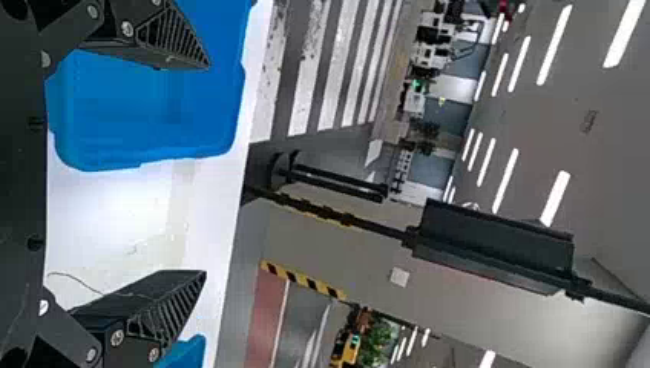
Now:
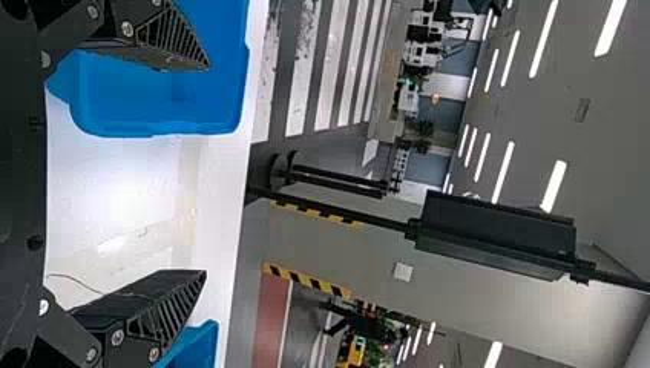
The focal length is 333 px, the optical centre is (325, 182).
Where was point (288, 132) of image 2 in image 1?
[291, 132]
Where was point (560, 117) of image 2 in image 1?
[566, 127]
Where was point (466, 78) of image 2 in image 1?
[474, 82]
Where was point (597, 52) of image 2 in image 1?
[606, 64]
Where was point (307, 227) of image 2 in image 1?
[305, 228]
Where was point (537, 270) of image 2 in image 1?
[533, 284]
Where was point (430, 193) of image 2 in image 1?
[429, 202]
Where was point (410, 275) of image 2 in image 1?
[406, 280]
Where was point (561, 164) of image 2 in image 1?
[564, 176]
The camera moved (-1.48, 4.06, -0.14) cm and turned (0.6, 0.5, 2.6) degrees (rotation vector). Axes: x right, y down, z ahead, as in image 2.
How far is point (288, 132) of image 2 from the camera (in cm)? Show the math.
In image 1: (291, 132)
Lens distortion: small
With the camera's turn undone = (291, 132) rotated by (-0.6, -0.5, -2.6) degrees = (286, 137)
Shift in y = 137 − 132 = 5 px, too small to triangulate
Estimated depth ≈ 282.6 cm
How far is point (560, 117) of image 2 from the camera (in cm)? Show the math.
In image 1: (566, 127)
Lens distortion: small
With the camera's turn undone = (566, 127) rotated by (-0.6, -0.5, -2.6) degrees = (559, 120)
Shift in y = 120 − 117 = 3 px, too small to triangulate
Estimated depth ≈ 418.9 cm
